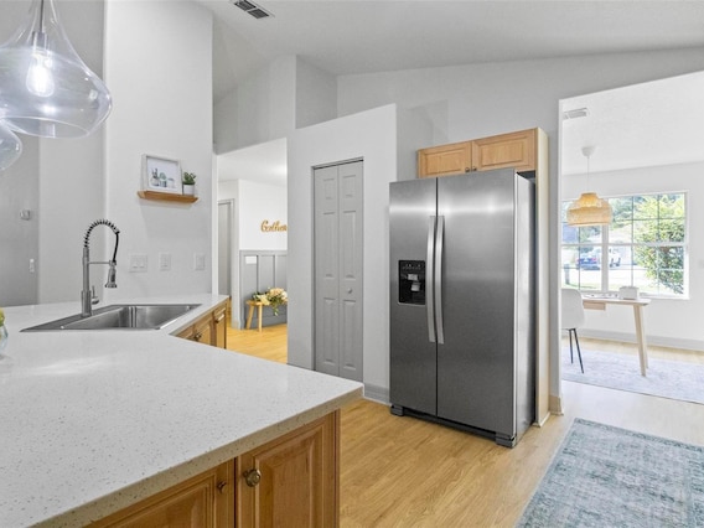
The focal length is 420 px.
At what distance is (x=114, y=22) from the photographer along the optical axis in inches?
109

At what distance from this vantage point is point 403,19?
301 cm

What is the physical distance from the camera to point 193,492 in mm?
737

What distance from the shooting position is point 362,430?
2.84 metres

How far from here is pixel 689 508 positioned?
198 cm

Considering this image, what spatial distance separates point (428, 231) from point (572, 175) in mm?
4379

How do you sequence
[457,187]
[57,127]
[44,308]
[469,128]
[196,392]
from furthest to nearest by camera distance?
[469,128]
[457,187]
[44,308]
[57,127]
[196,392]

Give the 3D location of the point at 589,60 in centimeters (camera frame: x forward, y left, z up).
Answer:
(302, -171, 147)

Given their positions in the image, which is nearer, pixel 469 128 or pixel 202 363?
pixel 202 363

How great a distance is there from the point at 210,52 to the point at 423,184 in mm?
2025

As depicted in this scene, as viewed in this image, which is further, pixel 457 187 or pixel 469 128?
pixel 469 128

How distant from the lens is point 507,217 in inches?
102

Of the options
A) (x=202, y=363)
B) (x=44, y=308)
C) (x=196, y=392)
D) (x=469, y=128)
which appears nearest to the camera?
(x=196, y=392)

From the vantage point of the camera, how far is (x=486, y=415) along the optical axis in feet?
8.76

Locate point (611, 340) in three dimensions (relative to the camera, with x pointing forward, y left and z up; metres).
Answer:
(5.76, -3.56, -1.05)

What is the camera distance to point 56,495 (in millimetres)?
553

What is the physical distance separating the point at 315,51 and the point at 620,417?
3.94m

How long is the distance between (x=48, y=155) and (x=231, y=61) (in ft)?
6.72

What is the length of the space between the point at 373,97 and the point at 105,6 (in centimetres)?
231

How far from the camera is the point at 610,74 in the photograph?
2.96 metres

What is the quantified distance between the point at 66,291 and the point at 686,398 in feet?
16.2

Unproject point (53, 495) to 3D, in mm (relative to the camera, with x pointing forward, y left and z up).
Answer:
(553, 400, -310)

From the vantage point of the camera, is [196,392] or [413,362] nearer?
[196,392]
